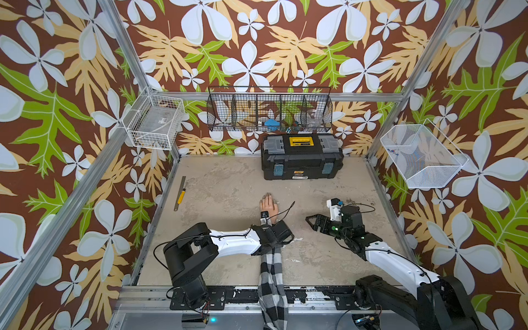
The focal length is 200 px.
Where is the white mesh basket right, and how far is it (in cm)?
(425, 157), 83.1 cm
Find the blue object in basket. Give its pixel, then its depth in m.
(271, 123), 0.962 m
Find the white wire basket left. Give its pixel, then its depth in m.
(153, 121), 0.868 m
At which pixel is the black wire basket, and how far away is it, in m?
(288, 109), 0.995 m
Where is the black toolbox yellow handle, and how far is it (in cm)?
(304, 156), 99.0 cm
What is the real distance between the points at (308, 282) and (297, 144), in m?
0.630
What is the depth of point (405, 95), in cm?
93.4
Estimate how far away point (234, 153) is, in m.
1.271
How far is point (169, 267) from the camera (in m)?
0.463
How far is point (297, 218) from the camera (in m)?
0.977
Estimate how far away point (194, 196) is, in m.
1.050
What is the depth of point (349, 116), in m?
1.058
